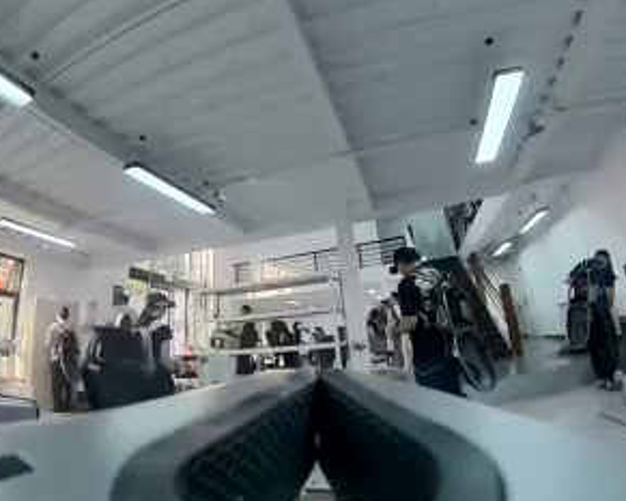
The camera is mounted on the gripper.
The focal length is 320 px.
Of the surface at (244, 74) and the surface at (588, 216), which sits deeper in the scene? surface at (588, 216)
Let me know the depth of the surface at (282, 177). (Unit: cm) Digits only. 364
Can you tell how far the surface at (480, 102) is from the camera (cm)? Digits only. 253
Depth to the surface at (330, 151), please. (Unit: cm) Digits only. 320
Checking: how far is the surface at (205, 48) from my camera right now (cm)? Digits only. 186
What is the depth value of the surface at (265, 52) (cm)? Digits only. 195
